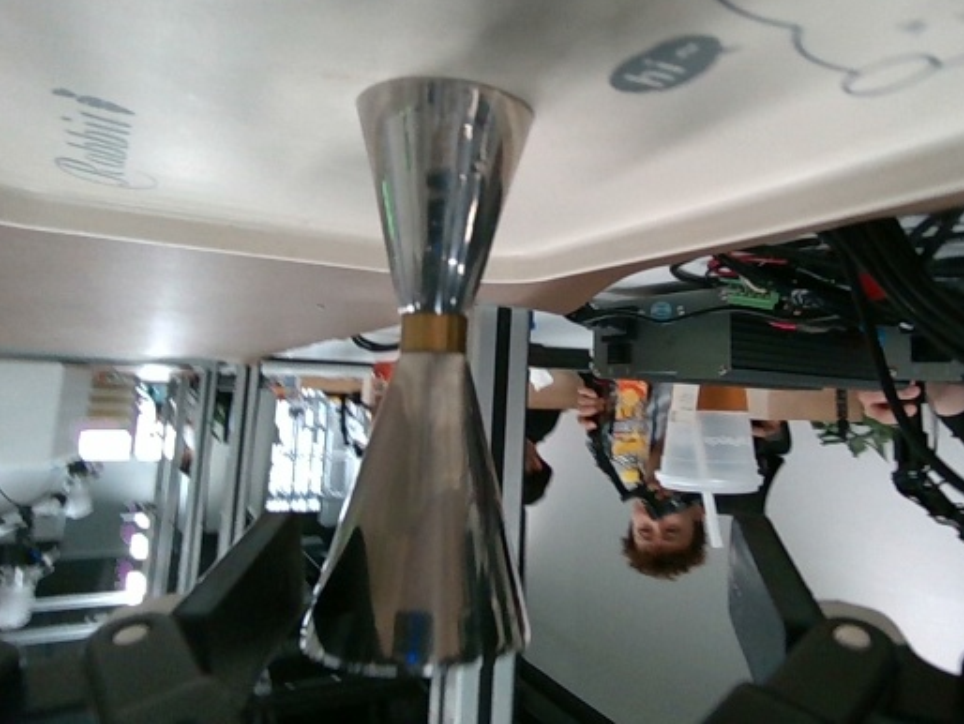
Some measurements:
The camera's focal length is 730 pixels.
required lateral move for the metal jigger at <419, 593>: left
